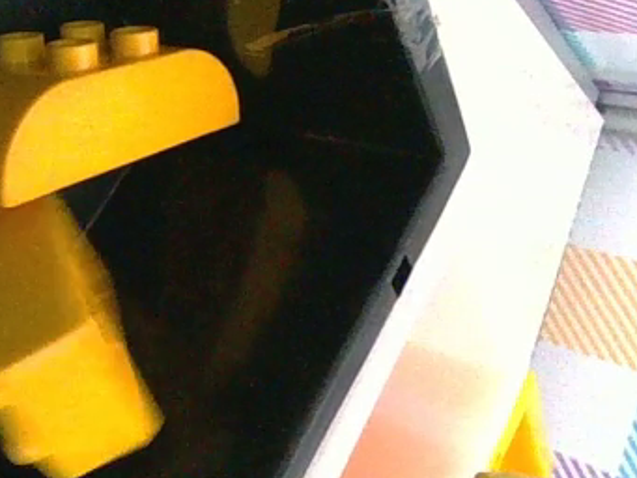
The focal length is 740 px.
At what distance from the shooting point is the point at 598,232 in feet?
2.173

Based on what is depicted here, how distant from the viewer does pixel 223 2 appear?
139mm

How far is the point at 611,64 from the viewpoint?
1.823 feet

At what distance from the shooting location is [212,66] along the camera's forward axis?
14.7cm

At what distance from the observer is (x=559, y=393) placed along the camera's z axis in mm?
663

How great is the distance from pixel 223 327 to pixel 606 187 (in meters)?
0.578

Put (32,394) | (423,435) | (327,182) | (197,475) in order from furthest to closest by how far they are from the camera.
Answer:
(423,435) > (327,182) > (197,475) > (32,394)

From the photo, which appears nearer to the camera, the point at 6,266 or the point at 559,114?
the point at 6,266

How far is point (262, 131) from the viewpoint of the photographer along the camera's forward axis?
17.1 centimetres

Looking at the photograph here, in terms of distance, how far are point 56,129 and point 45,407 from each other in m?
0.047

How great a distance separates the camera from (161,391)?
0.148m

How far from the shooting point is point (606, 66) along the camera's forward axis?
0.564m

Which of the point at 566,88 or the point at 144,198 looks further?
the point at 566,88

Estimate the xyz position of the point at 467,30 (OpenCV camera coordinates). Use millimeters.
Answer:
(68, -96, 351)

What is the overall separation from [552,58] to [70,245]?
39.7cm

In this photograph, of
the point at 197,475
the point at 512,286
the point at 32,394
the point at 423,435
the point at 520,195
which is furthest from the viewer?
the point at 512,286

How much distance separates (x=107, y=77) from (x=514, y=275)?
423mm

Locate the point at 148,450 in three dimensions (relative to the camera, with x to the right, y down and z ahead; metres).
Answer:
(-0.034, 0.042, 0.142)

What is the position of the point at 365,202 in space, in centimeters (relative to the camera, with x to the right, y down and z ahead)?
(0.9, -0.8, 15.6)

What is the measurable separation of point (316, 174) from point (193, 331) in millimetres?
43

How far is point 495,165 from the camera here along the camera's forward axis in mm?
425

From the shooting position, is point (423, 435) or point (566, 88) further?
point (566, 88)
